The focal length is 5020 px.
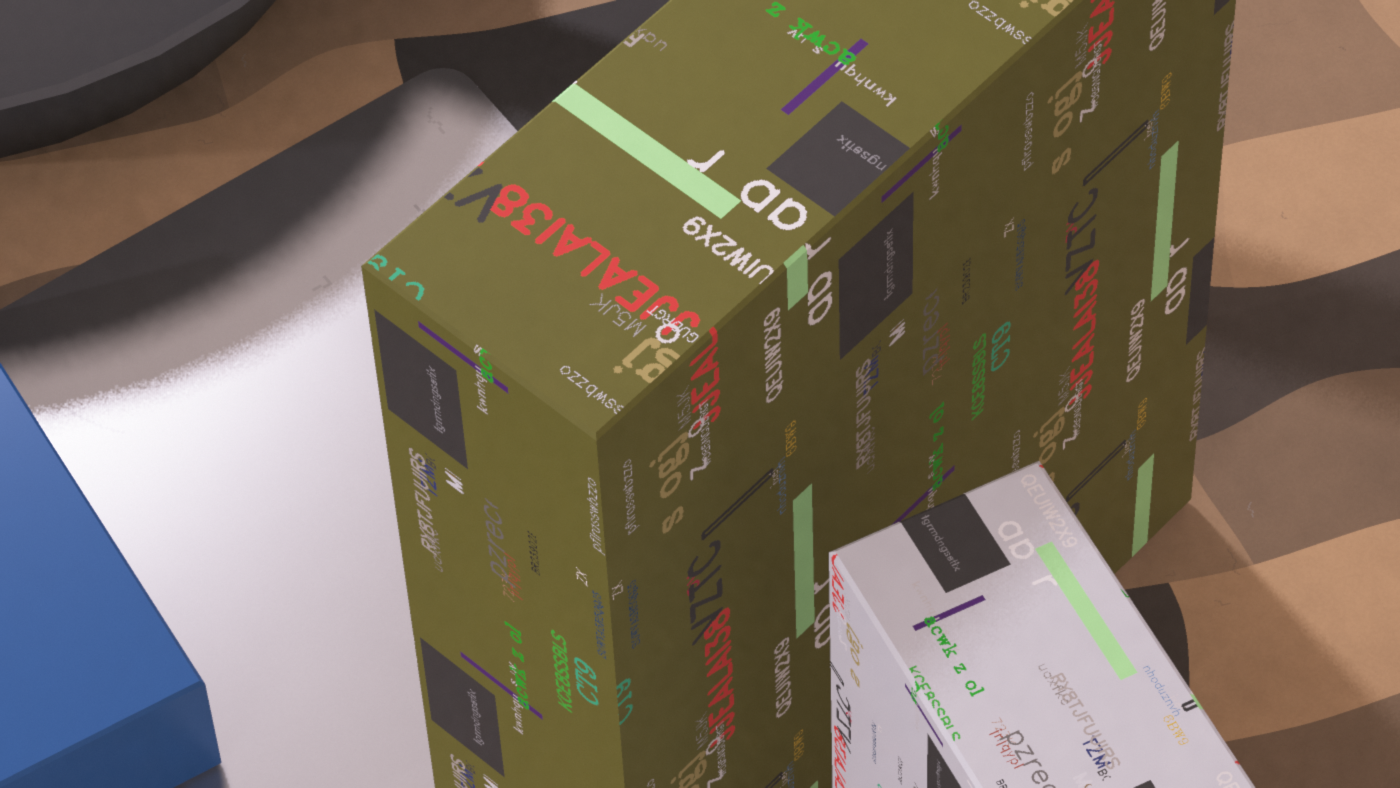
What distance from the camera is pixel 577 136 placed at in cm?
84.1

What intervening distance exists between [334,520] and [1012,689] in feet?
0.879

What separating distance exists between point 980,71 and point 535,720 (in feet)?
0.487

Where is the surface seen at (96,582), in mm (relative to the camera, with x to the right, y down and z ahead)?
(-120, 38, 998)

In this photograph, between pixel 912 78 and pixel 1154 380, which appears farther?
pixel 1154 380

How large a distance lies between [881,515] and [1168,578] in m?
0.131

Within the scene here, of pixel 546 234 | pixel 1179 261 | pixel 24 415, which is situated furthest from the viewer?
pixel 24 415

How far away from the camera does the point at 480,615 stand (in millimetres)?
890

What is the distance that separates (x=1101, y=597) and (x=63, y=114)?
13.38 inches

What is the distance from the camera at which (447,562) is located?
88.5 cm

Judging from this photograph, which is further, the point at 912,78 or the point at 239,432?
the point at 239,432

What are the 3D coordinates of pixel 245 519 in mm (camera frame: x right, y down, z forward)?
(-95, 26, 1044)

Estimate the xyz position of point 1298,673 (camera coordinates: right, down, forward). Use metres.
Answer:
(0.121, 0.057, 1.015)

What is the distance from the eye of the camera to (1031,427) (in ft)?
3.110

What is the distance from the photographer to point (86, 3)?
112.2 centimetres

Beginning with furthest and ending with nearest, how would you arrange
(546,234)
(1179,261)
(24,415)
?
1. (24,415)
2. (1179,261)
3. (546,234)

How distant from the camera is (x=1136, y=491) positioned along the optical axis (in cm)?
101.2

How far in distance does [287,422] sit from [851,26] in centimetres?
24.4

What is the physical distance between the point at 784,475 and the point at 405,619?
0.582 feet

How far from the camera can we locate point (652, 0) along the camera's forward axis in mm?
1122

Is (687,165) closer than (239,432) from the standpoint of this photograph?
Yes

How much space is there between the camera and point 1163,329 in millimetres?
972

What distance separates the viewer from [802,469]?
0.876 meters
